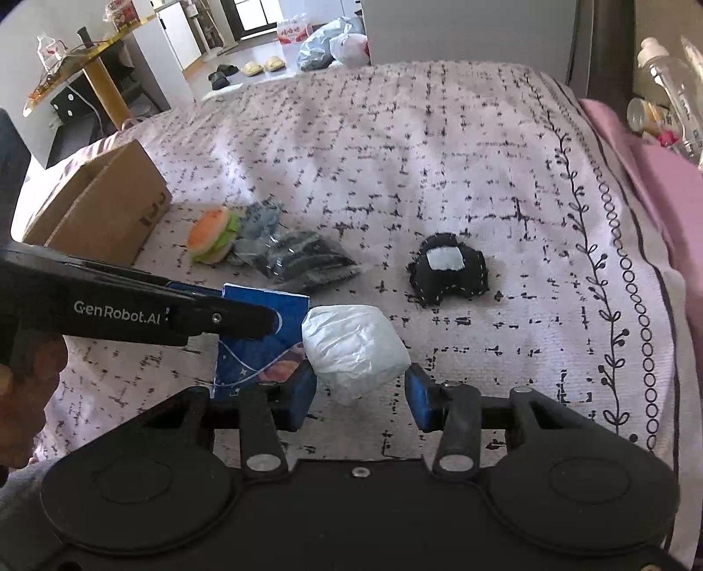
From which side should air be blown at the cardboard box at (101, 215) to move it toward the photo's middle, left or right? Left
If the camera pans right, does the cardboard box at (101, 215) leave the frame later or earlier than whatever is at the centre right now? Earlier
